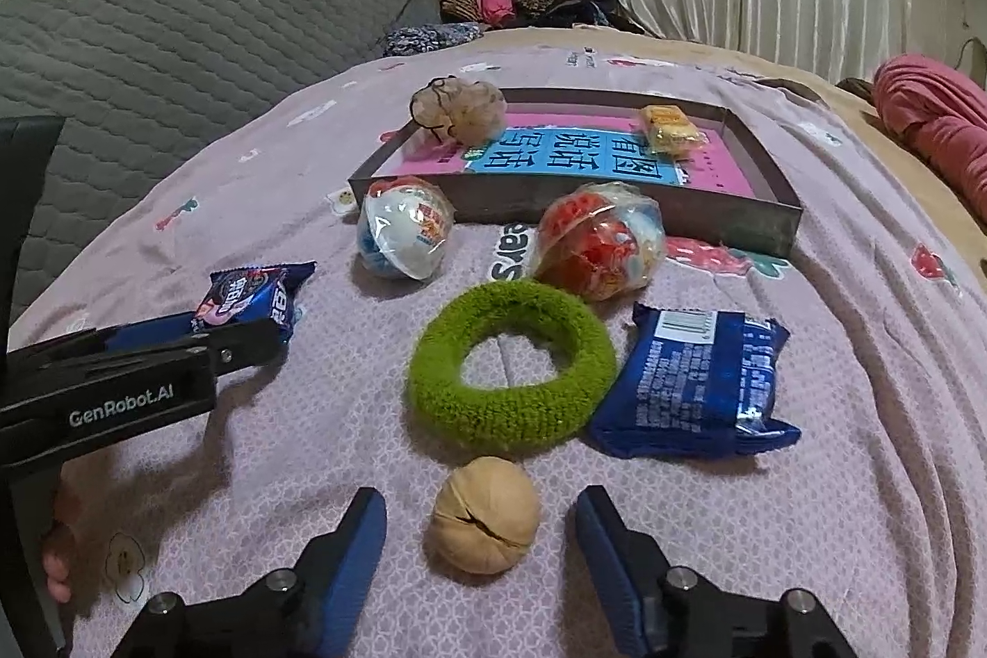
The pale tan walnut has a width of 3 cm.
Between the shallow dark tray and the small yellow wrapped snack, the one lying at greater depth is the small yellow wrapped snack.
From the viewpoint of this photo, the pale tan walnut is 10 cm away.
